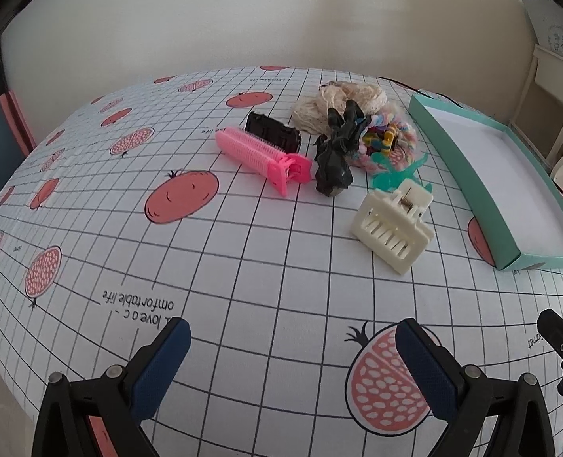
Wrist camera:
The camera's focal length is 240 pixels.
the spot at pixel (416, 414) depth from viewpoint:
92 mm.
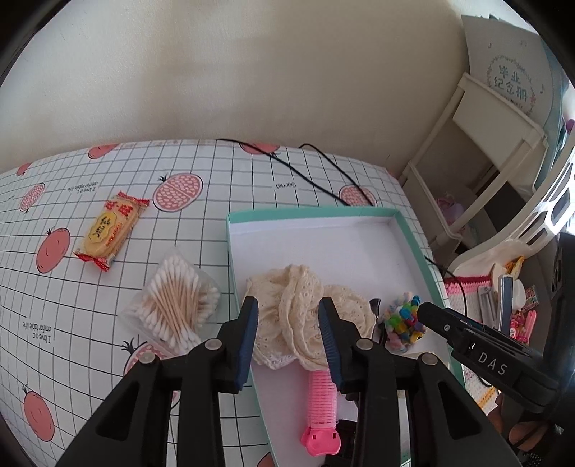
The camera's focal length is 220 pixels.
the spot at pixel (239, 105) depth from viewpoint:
331 mm.
